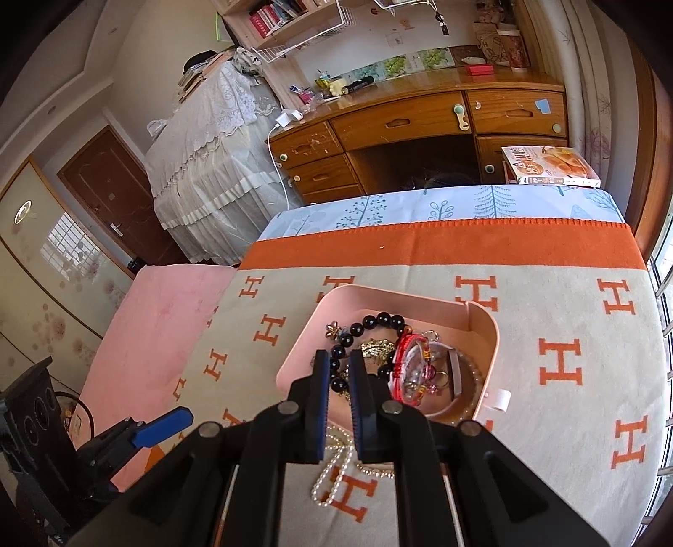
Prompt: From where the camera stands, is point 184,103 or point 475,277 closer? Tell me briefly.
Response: Closer: point 475,277

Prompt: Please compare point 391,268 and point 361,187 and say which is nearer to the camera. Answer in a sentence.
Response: Point 391,268 is closer.

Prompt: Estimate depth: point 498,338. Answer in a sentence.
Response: I'd estimate 6.2 inches.

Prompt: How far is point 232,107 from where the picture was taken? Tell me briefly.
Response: 36.9 inches.

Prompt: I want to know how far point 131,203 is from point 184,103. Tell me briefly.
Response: Around 78.1 inches.

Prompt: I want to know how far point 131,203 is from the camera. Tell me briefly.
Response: About 88.7 inches from the camera.

